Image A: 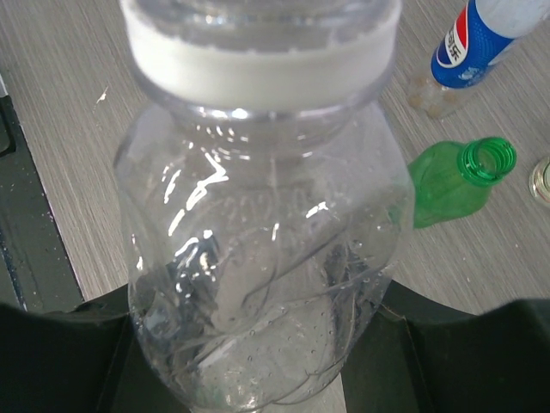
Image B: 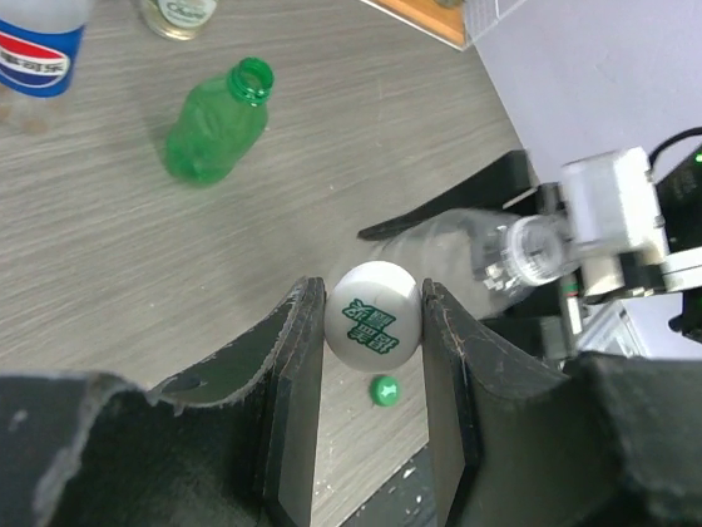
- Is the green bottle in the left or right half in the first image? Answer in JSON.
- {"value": "right"}
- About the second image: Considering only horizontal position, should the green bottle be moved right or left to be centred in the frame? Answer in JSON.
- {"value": "right"}
